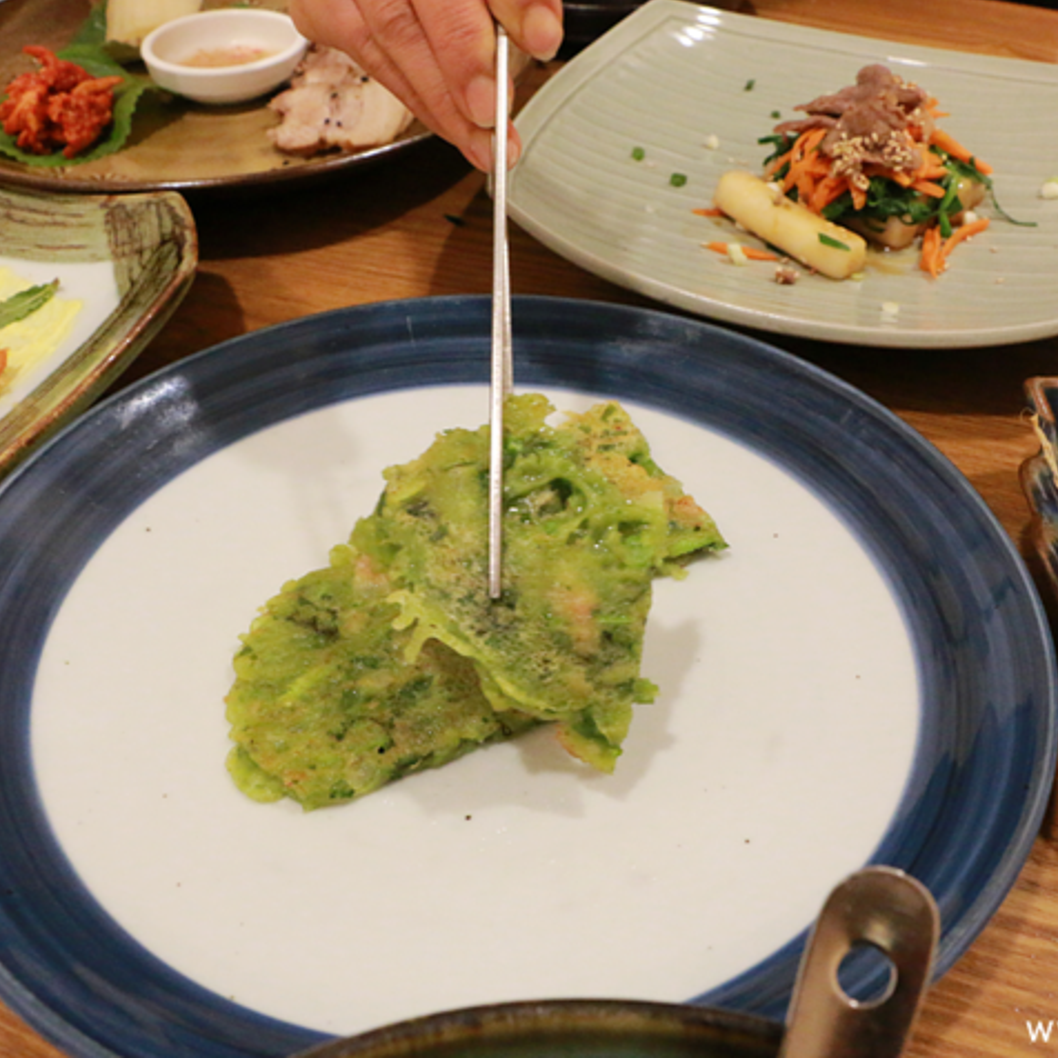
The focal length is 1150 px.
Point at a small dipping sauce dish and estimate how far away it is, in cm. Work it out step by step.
Position in the image: (223, 54)
Edges: (145, 61), (305, 47)
Apparent span = √((305 - 145)² + (61 - 47)²) = 161 px
Real span ≈ 7.2 cm
Depth = focal length · real span / apparent span = 1150 · 7.2 / 161 = 51.4 cm
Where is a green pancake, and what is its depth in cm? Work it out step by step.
Position in the image: (441, 625)
Edges: (232, 767), (672, 478)
Apparent span = √((672 - 232)² + (767 - 478)²) = 526 px
Real span ≈ 12.5 cm
Depth = focal length · real span / apparent span = 1150 · 12.5 / 526 = 27.3 cm
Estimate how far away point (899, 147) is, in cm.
42.1
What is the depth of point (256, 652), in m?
0.28
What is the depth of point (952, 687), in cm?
27.1
